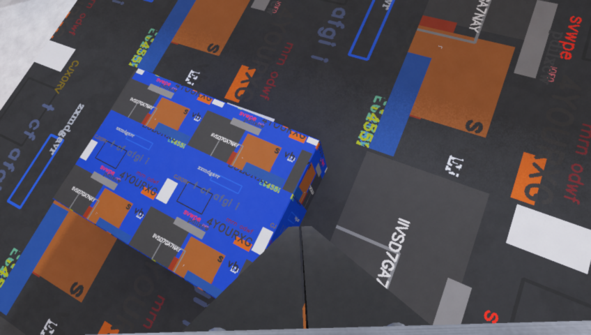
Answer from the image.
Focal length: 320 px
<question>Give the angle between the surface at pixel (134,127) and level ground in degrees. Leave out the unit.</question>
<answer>0</answer>
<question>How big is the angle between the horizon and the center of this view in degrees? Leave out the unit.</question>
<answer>70</answer>
